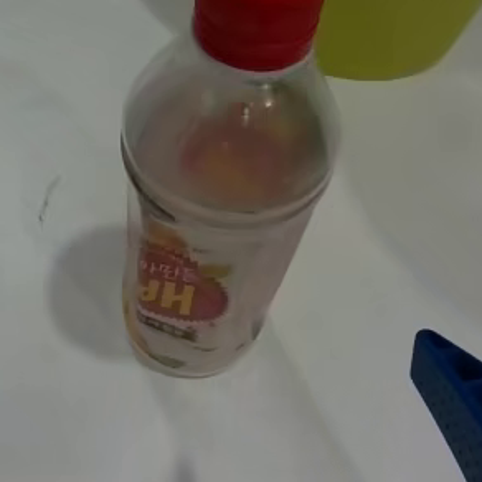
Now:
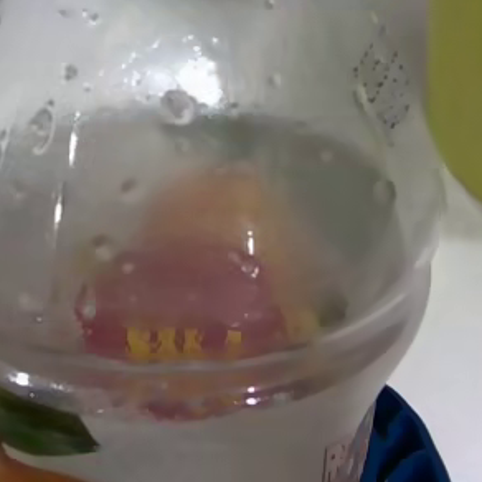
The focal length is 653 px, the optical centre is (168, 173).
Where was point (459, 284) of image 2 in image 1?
hidden
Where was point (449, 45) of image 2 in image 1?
out of view
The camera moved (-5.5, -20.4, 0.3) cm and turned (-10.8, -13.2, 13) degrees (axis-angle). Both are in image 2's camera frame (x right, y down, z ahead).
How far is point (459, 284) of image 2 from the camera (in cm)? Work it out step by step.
In image 1: hidden, so can't triangulate
Depth ≈ 37.1 cm
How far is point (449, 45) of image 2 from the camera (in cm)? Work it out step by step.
In image 1: out of view, so can't triangulate
Depth ≈ 29.2 cm
